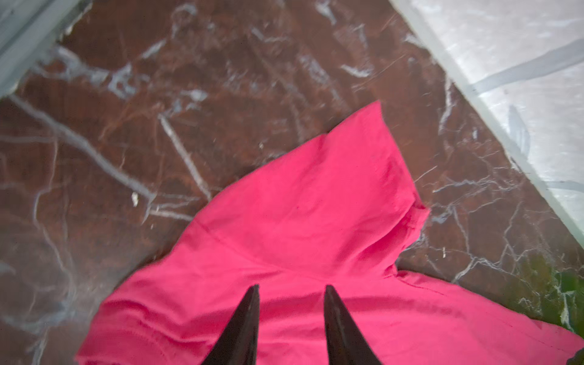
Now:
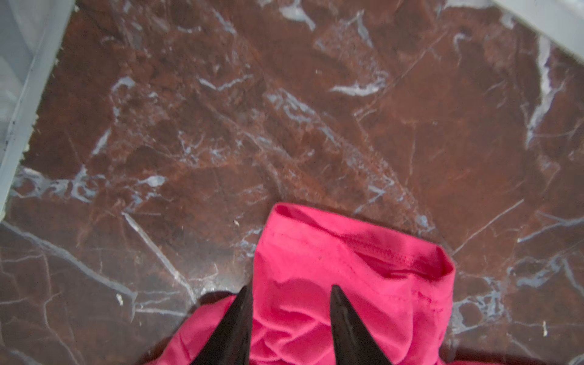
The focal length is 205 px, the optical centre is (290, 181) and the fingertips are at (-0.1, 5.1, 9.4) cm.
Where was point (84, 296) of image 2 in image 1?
[93, 191]
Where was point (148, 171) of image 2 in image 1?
[193, 85]
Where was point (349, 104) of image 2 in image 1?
[349, 79]
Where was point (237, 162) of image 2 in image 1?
[269, 98]
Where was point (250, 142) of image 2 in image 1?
[281, 86]
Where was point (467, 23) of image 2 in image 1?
[415, 54]
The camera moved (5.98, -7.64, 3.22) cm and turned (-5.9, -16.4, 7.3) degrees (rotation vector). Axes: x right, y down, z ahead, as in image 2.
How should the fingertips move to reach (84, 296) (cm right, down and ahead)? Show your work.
In image 1: (93, 191)
Lens distortion: small
Corrected for the turn = (93, 191) rotated by (5.9, 16.4, -7.3) degrees = (185, 187)
Parallax in y = 187 - 296 = -109 px
Pixels from centre = 187 - 181 = 6 px
Depth = (focal length * move down - pixels from centre * move ahead) / parallax = (205 * (-7.64) - 6 * 3.22) / (-109) = (-1566.2 - 19.32) / (-109) = -1585.52 / (-109) = 14.5 cm
Right of the camera: about -14.7 cm
Down from the camera: about 7.6 cm
Offset = (right, down, depth) - fingertips = (-14.7, 7.6, 14.5) - (-0.1, 5.1, 9.4) = (-14.6, 2.5, 5.1) cm
Is that point where the fingertips would close? no
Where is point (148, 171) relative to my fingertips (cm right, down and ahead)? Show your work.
In image 1: (193, 85)
Lens distortion: small
Corrected for the turn = (193, 85) rotated by (5.9, 16.4, -7.3) degrees = (243, 78)
Parallax in x = 243 - 148 = 95 px
Pixels from centre = 243 - 290 = -47 px
Depth = (focal length * move right - pixels from centre * move ahead) / parallax = (205 * 5.98 - (-47) * 3.22) / 95 = (1225.9 - (-151.34)) / 95 = 1377.24 / 95 = 14.5 cm
Right of the camera = (x - centre x) * depth / focal length = (148 - 290) * 14.5 / 205 = -10.0 cm
Down from the camera = (y - centre y) * depth / focal length = (171 - 181) * 14.5 / 205 = -0.7 cm
Offset = (right, down, depth) - fingertips = (-10.0, -0.7, 14.5) - (-0.1, 5.1, 9.4) = (-9.9, -5.8, 5.1) cm
Is that point where the fingertips would close? no
